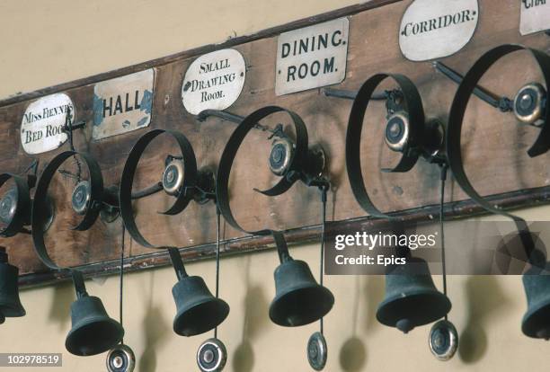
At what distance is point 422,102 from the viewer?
2395 mm

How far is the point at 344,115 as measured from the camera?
2.51 metres

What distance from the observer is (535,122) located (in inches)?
83.9

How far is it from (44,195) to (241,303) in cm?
50

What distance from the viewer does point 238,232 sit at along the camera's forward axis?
101 inches

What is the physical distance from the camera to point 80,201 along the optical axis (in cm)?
272

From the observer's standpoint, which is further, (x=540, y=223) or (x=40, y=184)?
(x=40, y=184)

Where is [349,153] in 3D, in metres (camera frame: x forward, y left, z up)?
(2.35, -0.13, 0.06)

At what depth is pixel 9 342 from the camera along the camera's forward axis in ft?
9.46

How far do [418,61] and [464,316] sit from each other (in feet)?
1.61

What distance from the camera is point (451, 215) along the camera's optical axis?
2314 millimetres

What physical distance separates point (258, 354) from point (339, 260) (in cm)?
25

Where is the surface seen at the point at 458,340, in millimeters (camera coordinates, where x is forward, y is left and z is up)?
(2230, -312, -262)

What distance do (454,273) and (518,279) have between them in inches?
4.9

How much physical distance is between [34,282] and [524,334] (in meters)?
1.19

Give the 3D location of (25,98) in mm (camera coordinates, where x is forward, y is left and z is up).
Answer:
(3053, 580, 204)

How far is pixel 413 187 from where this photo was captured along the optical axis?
2365 mm

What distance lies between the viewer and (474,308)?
7.37ft

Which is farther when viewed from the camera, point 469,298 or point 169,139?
point 169,139

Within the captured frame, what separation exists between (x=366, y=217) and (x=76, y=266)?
2.36 ft
